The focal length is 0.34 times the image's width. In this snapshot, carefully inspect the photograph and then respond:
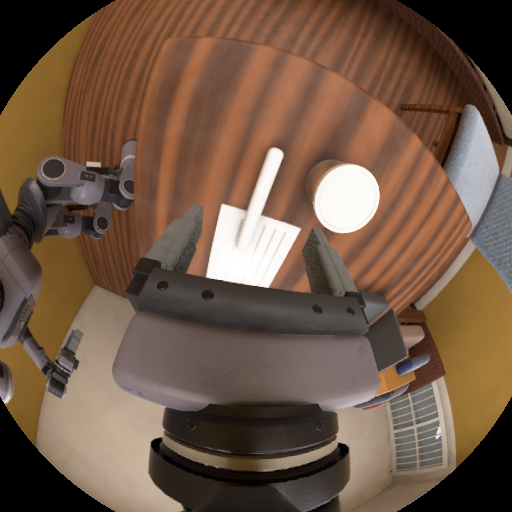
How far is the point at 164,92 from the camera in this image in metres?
0.150

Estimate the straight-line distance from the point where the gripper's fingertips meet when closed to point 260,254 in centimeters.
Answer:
18.2

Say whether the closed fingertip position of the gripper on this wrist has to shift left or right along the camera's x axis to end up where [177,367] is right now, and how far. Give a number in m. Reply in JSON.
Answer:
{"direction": "left", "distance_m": 0.022}

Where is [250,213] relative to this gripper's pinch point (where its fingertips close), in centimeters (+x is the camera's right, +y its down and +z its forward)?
(-0.8, -4.0, 10.5)

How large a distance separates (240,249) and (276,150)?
167 millimetres

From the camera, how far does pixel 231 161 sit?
0.229 metres

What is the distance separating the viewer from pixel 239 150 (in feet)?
0.716

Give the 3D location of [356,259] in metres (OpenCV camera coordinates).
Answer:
(0.218, 0.008, 0.339)

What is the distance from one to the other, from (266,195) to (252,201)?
0.073 ft

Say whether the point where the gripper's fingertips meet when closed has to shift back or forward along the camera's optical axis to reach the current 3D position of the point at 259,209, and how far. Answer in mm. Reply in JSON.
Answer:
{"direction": "forward", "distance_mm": 101}

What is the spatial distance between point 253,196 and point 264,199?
0.054 ft

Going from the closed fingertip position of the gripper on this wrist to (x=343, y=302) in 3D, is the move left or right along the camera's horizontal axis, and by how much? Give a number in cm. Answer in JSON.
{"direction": "right", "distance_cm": 4.0}

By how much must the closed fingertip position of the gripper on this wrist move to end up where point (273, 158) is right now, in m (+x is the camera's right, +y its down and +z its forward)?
(0.023, -0.104, 0.054)

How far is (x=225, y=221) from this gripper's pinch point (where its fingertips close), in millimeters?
151

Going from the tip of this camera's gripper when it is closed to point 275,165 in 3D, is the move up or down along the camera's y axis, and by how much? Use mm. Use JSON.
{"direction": "up", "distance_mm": 97}

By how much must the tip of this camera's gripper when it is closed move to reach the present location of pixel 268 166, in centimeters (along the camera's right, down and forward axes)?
(1.6, -9.6, 6.1)

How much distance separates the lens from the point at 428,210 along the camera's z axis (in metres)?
0.246

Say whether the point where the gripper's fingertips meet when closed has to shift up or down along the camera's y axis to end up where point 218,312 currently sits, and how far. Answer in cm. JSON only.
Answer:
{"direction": "down", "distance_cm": 4.2}

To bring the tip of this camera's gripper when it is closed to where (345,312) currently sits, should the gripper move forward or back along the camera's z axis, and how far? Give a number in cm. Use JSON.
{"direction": "back", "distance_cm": 8.5}

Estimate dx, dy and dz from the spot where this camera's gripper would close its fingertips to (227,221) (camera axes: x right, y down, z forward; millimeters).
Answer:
(-48, -35, 137)
